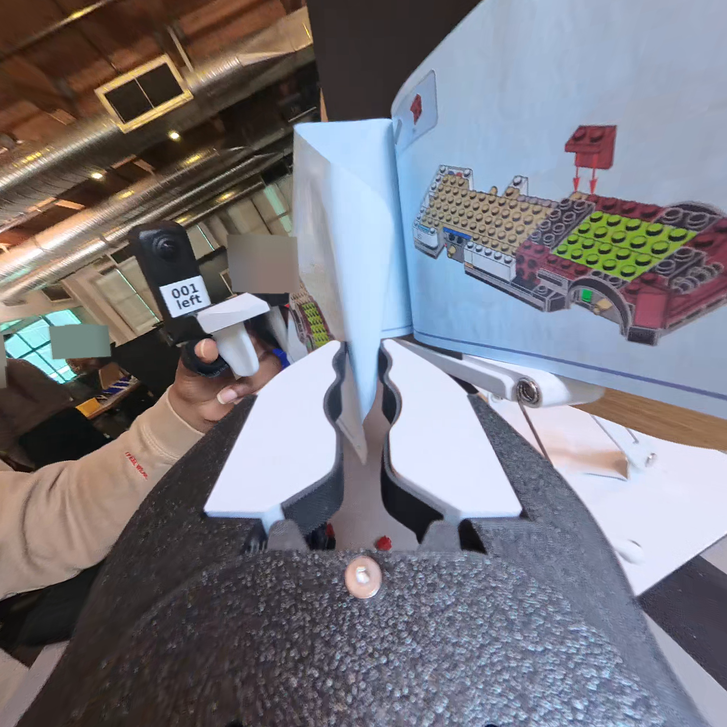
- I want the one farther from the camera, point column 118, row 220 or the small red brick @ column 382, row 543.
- Point column 118, row 220.
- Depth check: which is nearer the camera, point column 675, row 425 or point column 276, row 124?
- Point column 675, row 425.
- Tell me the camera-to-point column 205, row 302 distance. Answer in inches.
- 12.1 in.
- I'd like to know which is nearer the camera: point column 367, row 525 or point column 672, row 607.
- Point column 672, row 607.
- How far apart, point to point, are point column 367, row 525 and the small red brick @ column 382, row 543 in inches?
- 1.3 in.
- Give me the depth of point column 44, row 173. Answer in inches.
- 108.3 in.
